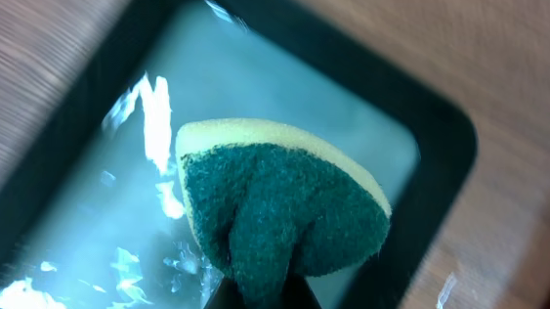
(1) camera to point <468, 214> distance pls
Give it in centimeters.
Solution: I'd estimate 20.4 cm.
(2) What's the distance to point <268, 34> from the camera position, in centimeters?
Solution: Depth: 19.2 cm.
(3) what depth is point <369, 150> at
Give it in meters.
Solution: Looks like 0.196 m.
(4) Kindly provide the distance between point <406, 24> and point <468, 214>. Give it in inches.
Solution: ~5.1 in
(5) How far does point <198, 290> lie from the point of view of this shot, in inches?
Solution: Around 7.0 in.
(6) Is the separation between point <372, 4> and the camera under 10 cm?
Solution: No.
